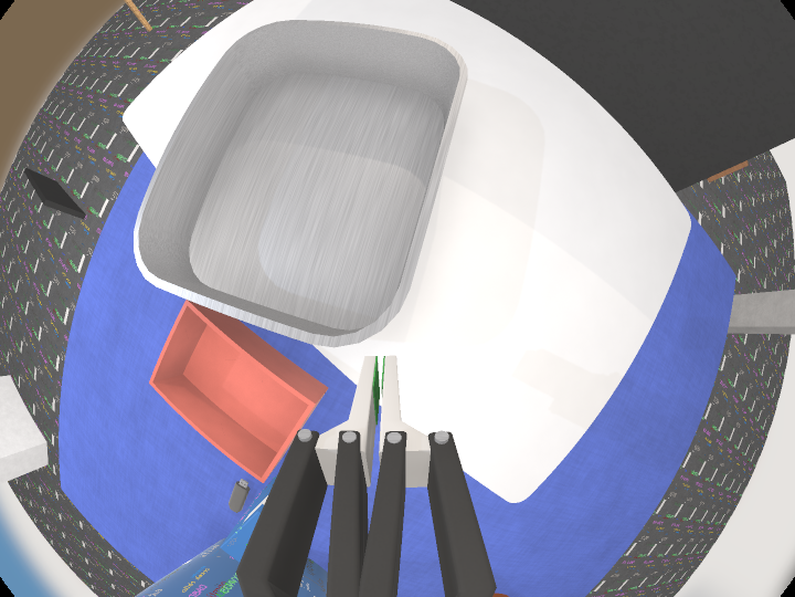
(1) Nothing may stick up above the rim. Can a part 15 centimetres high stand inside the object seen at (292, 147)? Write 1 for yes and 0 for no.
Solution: 0
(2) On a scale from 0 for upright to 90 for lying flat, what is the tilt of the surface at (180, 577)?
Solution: 11°
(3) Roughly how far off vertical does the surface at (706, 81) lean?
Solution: 0°
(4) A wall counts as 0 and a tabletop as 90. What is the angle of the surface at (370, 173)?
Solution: 90°
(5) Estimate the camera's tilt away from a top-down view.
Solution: 4°
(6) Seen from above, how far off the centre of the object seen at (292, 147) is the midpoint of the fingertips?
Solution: 16 centimetres
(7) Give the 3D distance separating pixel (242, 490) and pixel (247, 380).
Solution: 11 centimetres
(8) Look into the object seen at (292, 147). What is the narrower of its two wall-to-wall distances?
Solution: 19 centimetres
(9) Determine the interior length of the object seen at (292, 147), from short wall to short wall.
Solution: 23 centimetres
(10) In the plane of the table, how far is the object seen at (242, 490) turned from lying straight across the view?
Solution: 63°
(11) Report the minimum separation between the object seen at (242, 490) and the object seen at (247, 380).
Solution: 5 centimetres
